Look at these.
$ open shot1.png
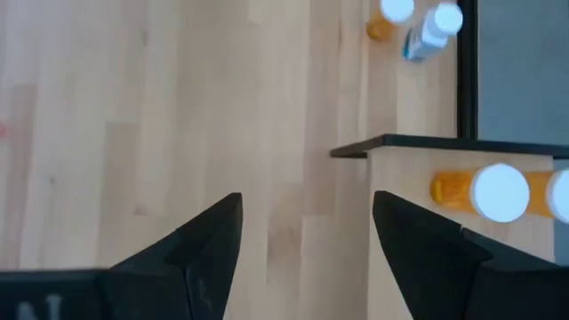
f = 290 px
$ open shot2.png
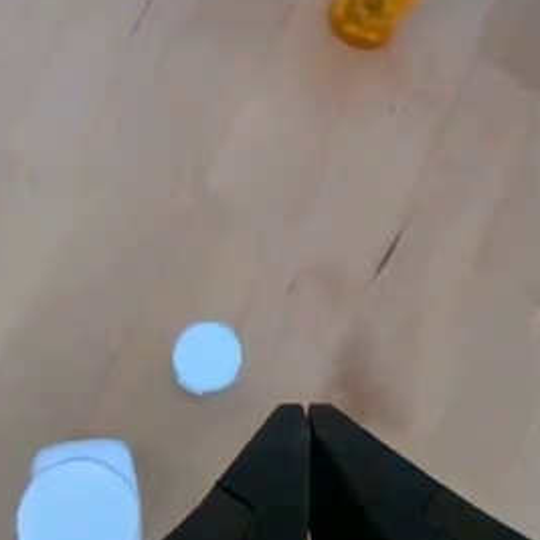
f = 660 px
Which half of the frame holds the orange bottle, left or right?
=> right
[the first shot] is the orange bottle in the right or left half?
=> right
